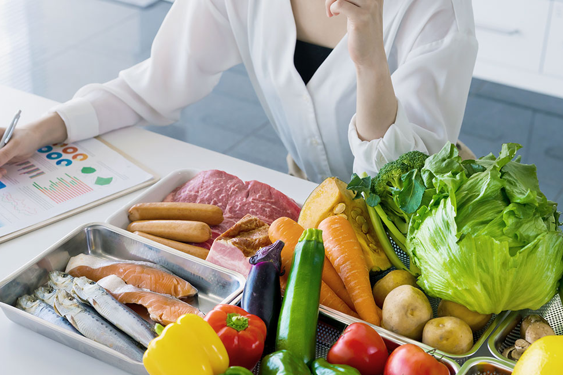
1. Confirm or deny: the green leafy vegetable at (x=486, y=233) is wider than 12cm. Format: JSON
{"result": true}
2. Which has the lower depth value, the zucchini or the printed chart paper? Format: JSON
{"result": "zucchini"}
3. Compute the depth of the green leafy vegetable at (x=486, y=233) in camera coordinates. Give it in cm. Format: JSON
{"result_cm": 97.0}
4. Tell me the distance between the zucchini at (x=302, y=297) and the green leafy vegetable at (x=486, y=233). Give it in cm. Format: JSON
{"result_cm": 19.2}
